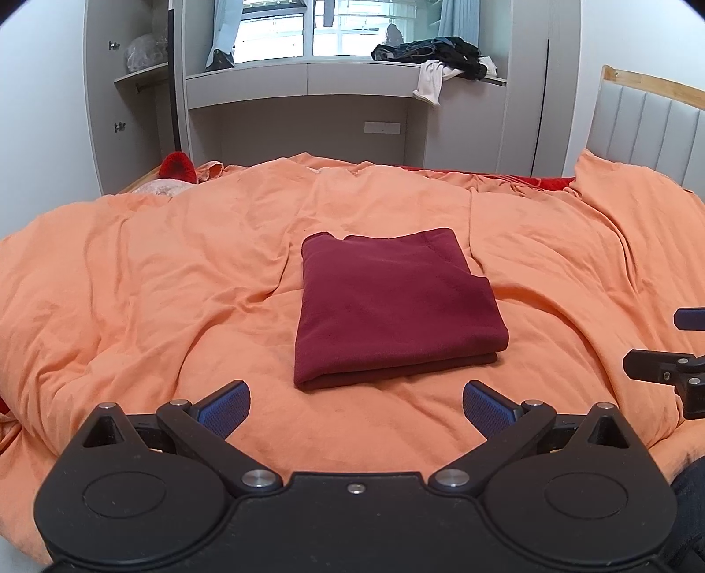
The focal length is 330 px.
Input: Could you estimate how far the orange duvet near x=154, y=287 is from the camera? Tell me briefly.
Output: Close to 409 millimetres.
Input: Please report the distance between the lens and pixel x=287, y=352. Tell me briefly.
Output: 326 millimetres or so.
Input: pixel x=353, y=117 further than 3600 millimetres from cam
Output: no
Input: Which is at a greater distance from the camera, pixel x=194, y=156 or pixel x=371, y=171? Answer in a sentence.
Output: That would be pixel x=194, y=156.
